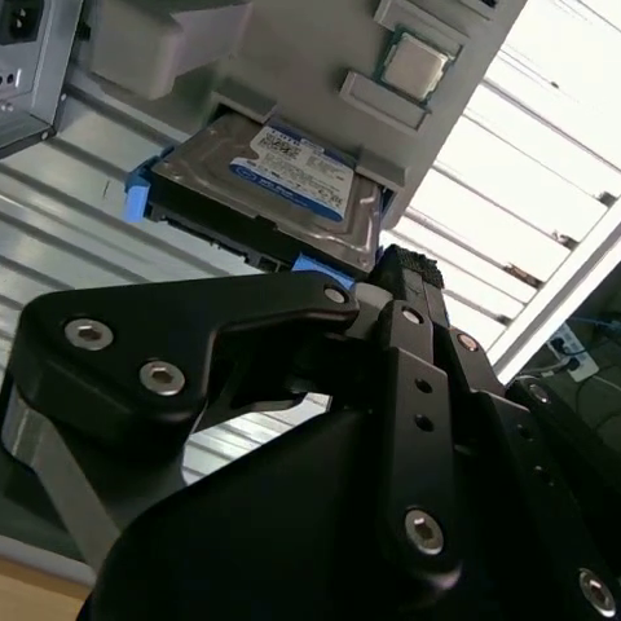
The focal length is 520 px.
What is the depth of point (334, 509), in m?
0.07
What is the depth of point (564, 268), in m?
0.39
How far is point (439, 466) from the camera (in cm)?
7.6
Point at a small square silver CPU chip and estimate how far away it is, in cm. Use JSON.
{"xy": [414, 71], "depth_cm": 30.9}
